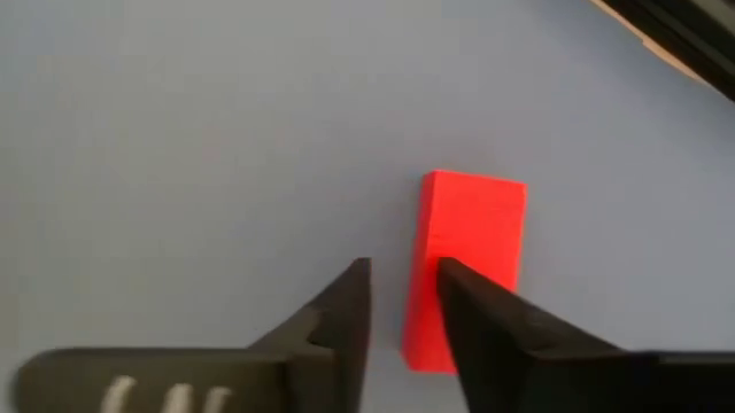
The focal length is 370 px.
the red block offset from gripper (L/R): 18 mm to the right
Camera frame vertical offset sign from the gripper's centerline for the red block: Up
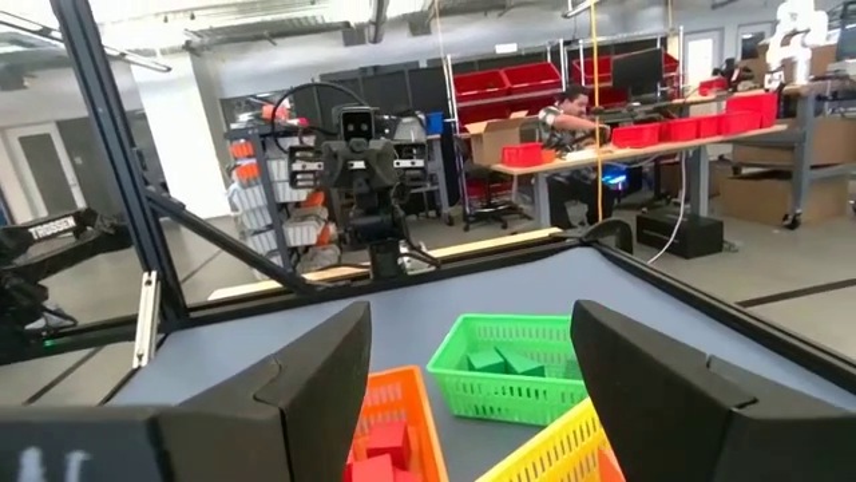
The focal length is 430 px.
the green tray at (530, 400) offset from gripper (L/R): 71 mm to the right
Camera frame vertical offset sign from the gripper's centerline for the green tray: Down
